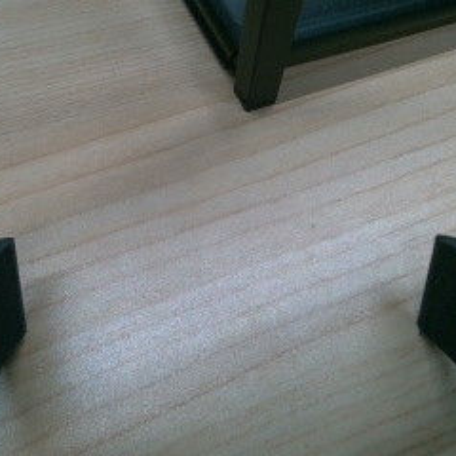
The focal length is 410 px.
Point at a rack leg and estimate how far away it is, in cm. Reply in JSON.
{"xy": [263, 52], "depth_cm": 8.9}
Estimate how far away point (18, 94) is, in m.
0.107
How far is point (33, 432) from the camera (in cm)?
7.3
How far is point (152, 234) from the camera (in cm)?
9.0
